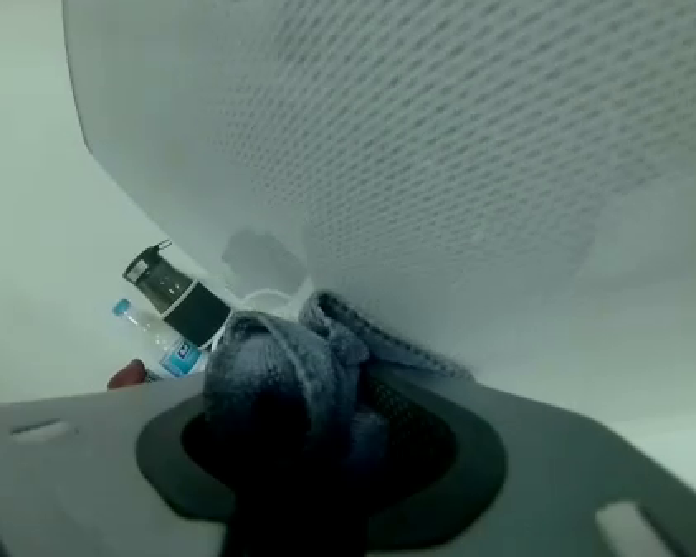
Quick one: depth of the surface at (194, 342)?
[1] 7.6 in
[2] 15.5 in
2
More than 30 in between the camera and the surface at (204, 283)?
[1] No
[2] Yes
1
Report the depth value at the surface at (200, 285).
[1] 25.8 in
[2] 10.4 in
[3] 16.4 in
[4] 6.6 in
3
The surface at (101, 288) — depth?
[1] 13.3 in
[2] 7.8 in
1
